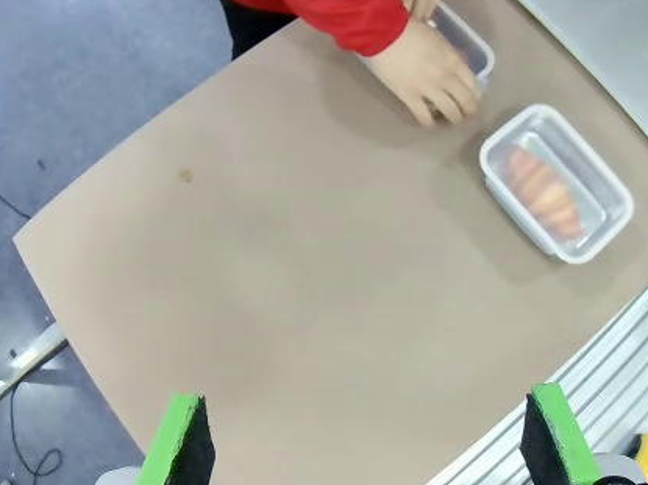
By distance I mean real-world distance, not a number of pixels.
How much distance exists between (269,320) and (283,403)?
10.2 cm

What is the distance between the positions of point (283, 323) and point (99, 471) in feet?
3.784

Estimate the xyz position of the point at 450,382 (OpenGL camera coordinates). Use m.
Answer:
(0.151, -0.170, -0.658)

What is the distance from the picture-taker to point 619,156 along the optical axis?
27.95 inches

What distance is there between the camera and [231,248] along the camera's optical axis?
2.304 ft

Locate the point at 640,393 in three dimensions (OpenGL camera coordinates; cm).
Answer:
(49.3, -23.9, -76.9)

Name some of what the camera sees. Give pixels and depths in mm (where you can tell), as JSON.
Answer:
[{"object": "perforated metal tray", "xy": [615, 19], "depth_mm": 759}, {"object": "clear airtight container", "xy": [556, 181]}]

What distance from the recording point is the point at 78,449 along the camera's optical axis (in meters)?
1.494

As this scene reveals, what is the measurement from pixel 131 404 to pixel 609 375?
2.265 feet

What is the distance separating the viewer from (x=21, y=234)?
0.728 metres

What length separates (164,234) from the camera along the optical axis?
0.712 metres

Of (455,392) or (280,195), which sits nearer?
(455,392)

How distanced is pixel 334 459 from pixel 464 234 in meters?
0.321

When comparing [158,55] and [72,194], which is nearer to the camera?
[72,194]

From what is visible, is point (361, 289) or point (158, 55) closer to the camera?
point (361, 289)

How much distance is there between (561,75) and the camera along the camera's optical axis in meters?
0.740

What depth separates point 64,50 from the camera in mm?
1796

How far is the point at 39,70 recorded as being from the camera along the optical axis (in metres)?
1.784
